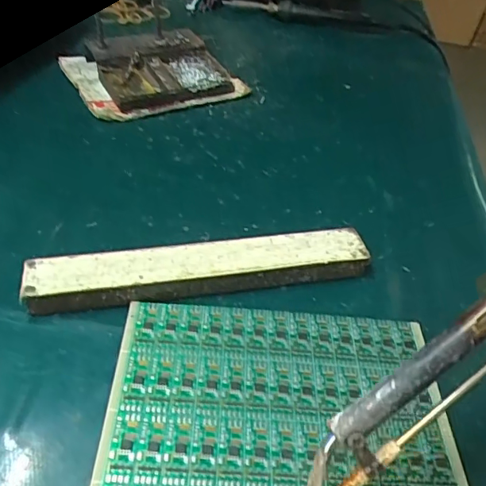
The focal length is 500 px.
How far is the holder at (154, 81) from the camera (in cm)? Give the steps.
Edges: (58, 58), (250, 92)
True span ≈ 18.7 cm
Apparent span = √((250 − 58)² + (92 − 58)²) = 195 px
Depth = focal length × true span / apparent span = 500 × 18.7 / 195 = 47.9 cm
